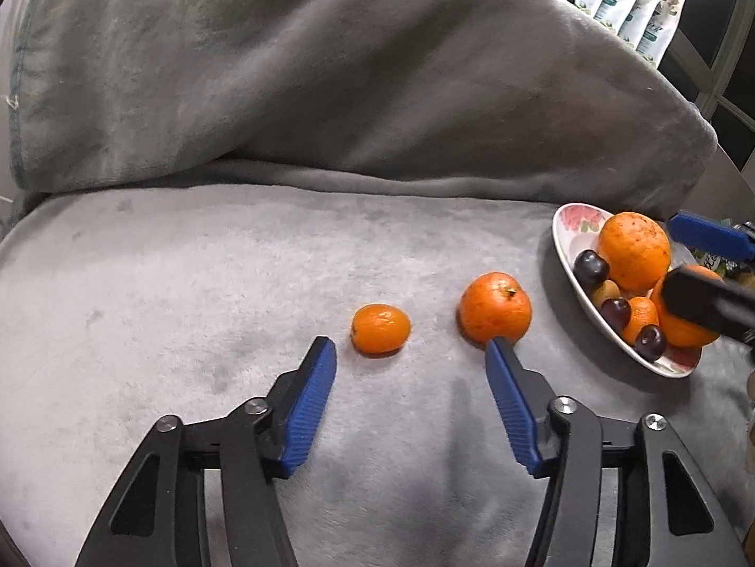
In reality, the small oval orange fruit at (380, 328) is 1.1in wide.
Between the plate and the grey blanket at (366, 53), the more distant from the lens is the plate.
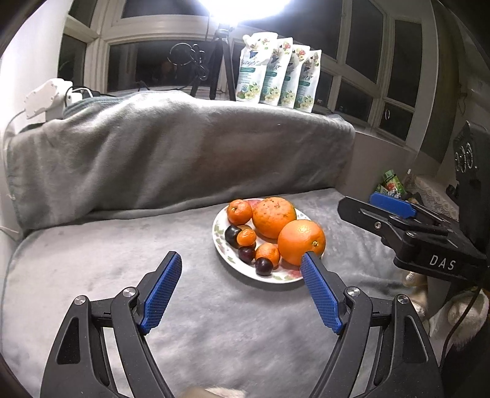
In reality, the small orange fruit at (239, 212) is 1.6in wide.
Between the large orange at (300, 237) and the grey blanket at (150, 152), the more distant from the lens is the grey blanket.
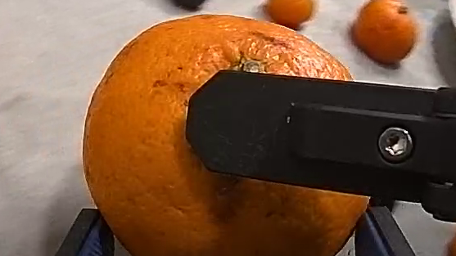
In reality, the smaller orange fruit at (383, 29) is 1.5in wide.
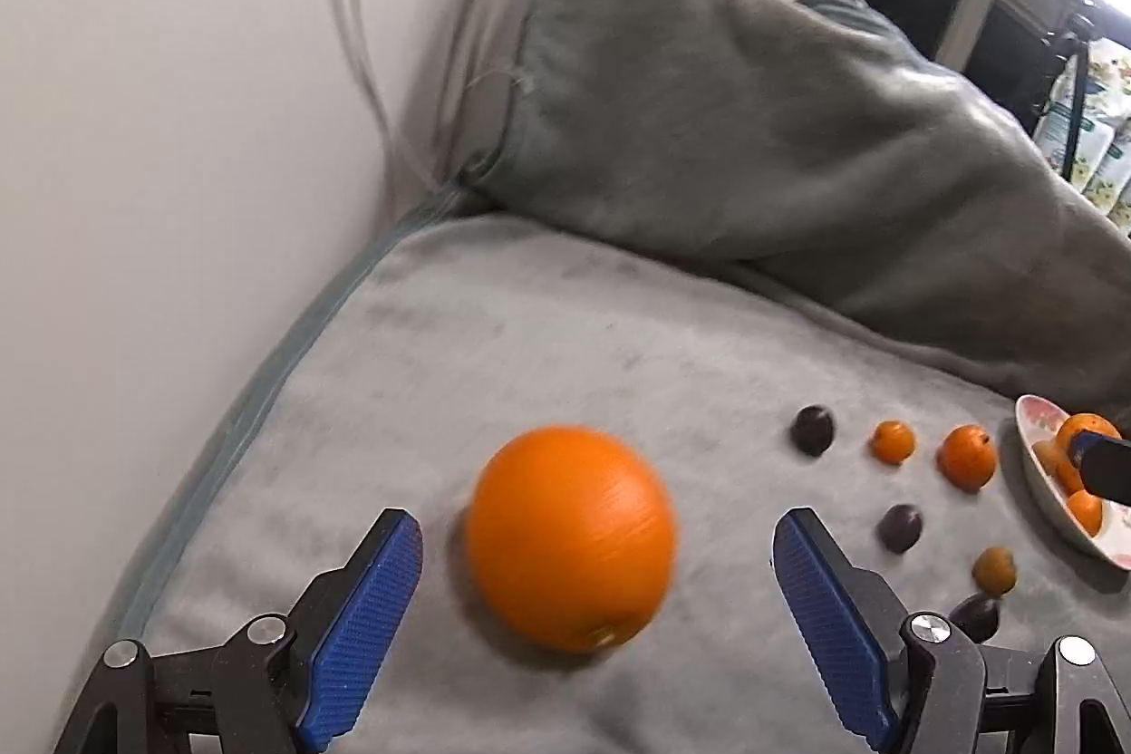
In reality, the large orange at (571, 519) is 2.4in wide.
